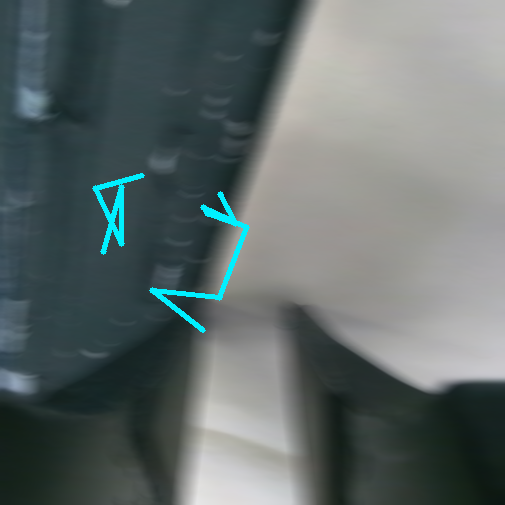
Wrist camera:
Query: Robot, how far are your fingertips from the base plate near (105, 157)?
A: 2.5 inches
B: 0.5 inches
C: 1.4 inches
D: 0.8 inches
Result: A
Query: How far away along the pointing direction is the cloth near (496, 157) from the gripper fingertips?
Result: 0.6 inches
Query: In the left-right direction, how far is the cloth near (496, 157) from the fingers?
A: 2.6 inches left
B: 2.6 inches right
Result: B
